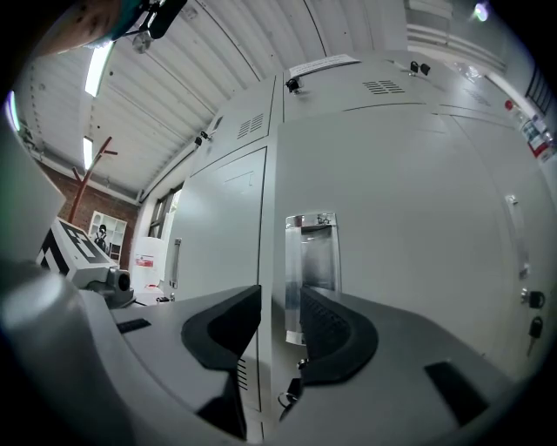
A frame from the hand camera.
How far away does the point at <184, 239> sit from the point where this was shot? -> 0.240 m
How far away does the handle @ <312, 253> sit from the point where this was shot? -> 0.120 m
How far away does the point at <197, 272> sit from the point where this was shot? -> 0.195 m
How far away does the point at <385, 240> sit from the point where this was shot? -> 0.109 m
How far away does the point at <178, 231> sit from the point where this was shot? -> 0.263 m
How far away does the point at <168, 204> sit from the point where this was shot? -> 2.290 m
